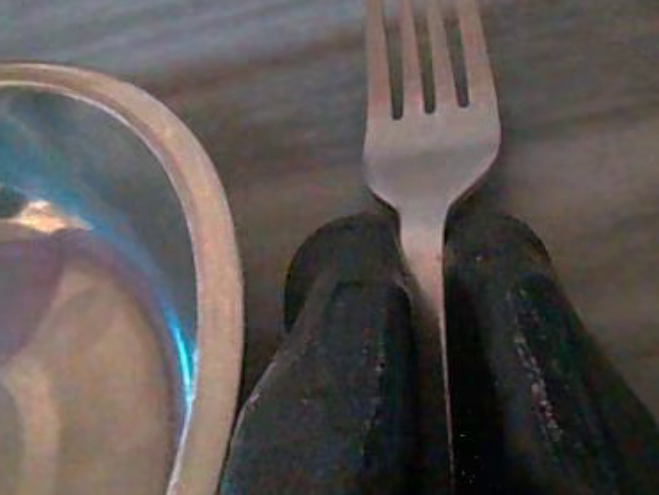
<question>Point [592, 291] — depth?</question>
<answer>101 millimetres.</answer>
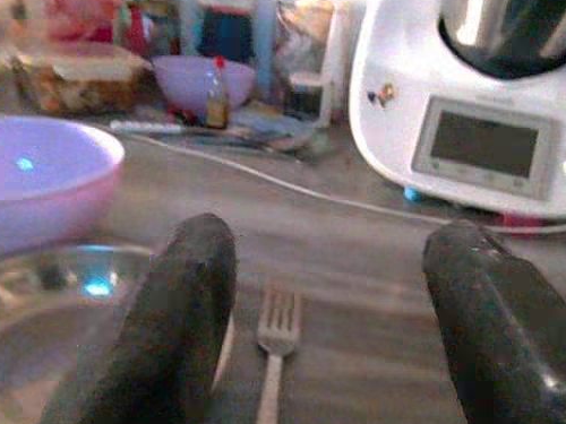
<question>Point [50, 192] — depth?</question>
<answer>231 millimetres.</answer>
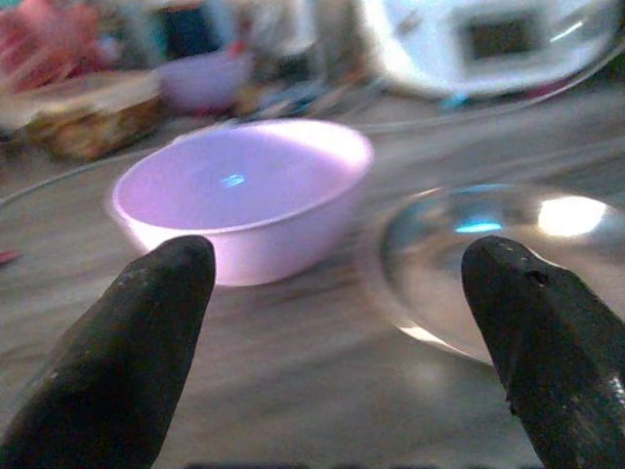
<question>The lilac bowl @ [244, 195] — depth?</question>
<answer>277 millimetres.</answer>
